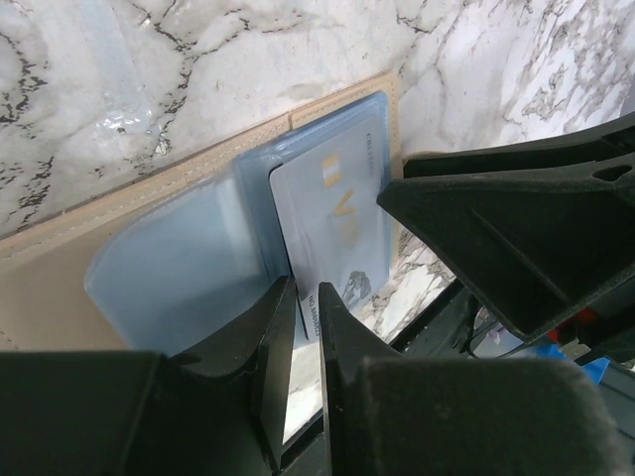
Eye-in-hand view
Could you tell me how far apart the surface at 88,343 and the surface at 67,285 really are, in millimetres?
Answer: I'd say 20 millimetres.
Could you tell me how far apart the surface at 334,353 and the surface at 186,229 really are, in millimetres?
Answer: I'd say 65 millimetres.
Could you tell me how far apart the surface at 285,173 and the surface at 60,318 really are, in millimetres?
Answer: I'd say 78 millimetres.
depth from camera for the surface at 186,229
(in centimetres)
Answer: Approximately 11.9 centimetres.
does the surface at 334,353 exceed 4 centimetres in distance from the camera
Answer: Yes.
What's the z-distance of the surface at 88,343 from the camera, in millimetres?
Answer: Looks like 110 millimetres.
